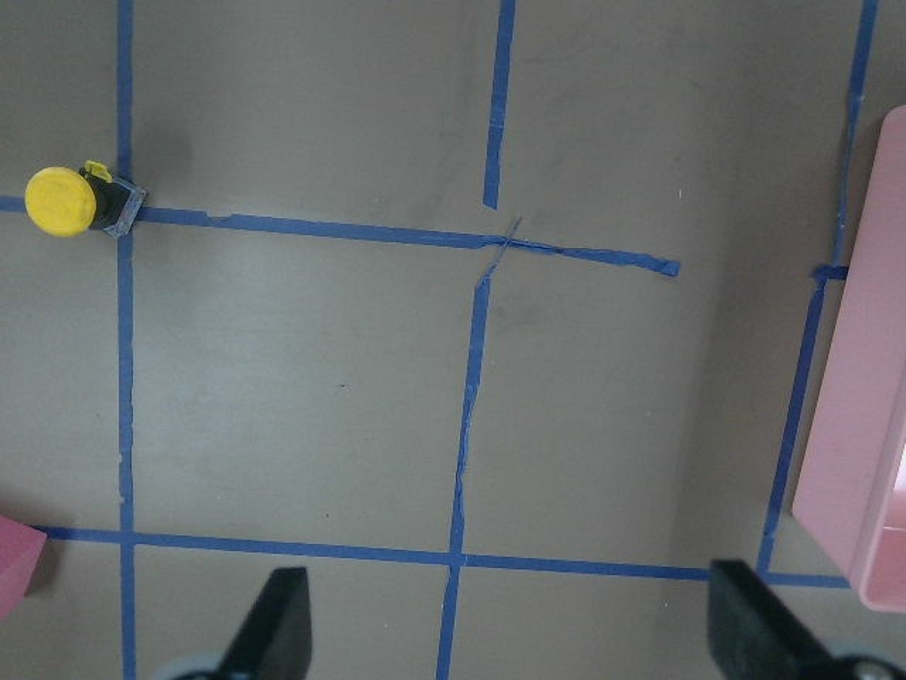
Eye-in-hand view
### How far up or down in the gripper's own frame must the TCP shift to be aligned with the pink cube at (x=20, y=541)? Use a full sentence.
For the arm to point straight at the pink cube at (x=20, y=541), its up/down shift in the gripper's frame is 11.5 cm down.

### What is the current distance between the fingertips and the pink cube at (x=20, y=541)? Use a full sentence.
The distance from the fingertips to the pink cube at (x=20, y=541) is 45.0 cm.

